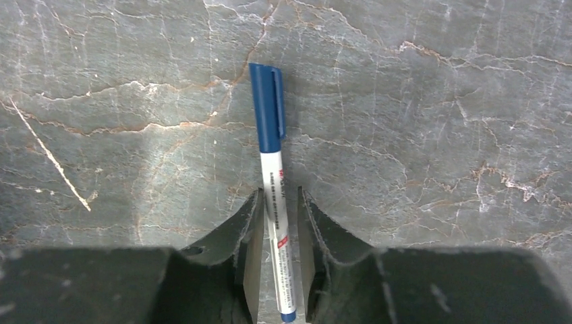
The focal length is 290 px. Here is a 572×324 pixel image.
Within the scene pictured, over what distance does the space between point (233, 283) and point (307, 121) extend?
9.7cm

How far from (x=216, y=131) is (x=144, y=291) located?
12.2cm

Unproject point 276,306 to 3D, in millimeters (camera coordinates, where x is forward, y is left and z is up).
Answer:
(173, 5, -85)

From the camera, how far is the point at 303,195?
13.8cm

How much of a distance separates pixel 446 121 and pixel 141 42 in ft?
0.525

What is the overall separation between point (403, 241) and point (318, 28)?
125 millimetres

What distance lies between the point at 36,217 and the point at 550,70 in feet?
0.934

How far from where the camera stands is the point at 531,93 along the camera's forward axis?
15.2 cm

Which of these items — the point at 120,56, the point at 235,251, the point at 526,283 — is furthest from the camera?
the point at 120,56

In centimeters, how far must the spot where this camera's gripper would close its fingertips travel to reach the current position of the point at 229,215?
3.3

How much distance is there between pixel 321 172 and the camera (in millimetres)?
157

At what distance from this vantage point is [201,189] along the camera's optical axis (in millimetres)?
157

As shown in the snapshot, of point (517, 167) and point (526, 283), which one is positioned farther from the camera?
point (517, 167)

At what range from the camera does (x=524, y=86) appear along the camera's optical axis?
15.1 cm

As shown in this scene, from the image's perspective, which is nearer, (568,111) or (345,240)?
(345,240)

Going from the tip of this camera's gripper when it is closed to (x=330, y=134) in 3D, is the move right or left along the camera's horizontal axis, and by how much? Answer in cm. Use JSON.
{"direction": "right", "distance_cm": 2.6}

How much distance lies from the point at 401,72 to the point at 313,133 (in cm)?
5.4

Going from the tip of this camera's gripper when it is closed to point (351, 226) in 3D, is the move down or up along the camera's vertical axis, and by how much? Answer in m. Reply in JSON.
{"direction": "down", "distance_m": 0.019}

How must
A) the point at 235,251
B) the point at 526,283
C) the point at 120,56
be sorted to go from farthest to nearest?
the point at 120,56, the point at 235,251, the point at 526,283

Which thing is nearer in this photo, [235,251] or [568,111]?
[235,251]

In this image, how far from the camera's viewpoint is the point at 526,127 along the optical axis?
15.6 cm

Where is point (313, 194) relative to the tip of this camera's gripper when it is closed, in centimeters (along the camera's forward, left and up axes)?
(1.0, -1.7, 0.0)

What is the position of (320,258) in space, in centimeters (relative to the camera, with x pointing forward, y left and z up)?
(7.7, -1.0, -2.5)

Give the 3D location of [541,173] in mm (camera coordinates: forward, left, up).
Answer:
(162, -144, -6)

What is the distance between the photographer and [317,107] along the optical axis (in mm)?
150

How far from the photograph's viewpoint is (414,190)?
161 millimetres

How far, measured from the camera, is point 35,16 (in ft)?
0.453
